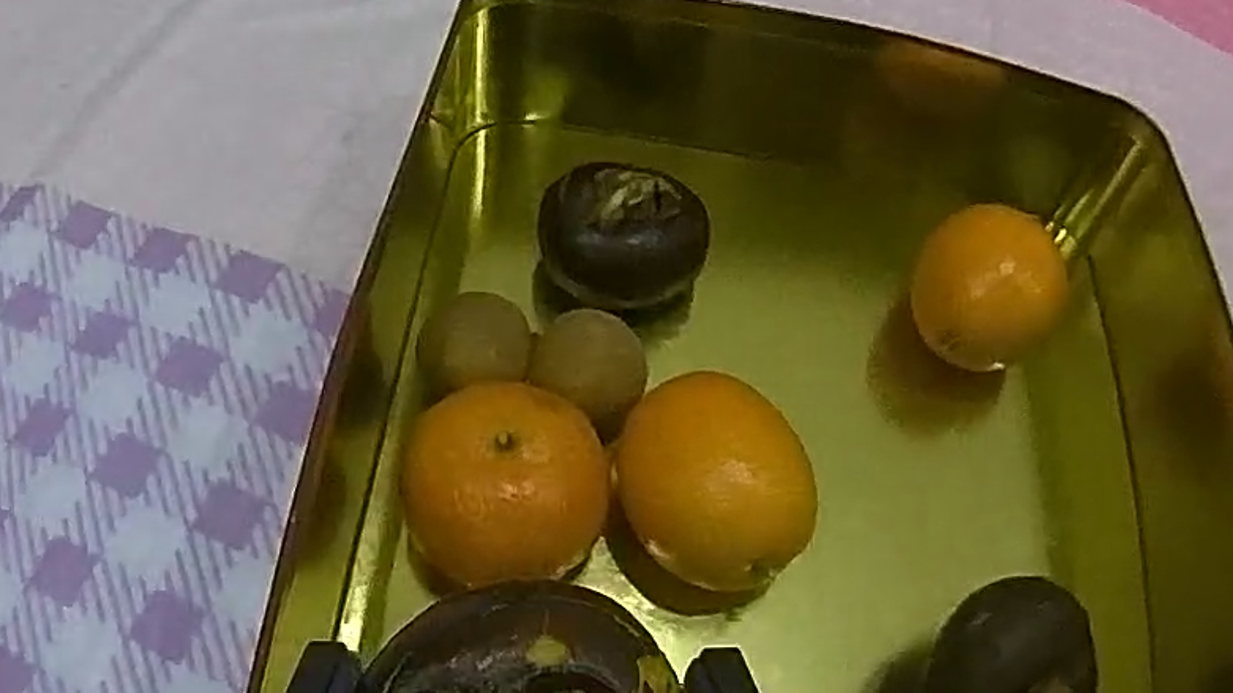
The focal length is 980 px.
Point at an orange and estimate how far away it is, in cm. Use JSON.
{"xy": [501, 477], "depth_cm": 16.7}
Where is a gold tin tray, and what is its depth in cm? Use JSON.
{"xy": [1107, 469], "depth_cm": 20.3}
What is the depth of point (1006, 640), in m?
0.15
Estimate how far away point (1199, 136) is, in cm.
26.9
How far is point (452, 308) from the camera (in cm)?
19.4
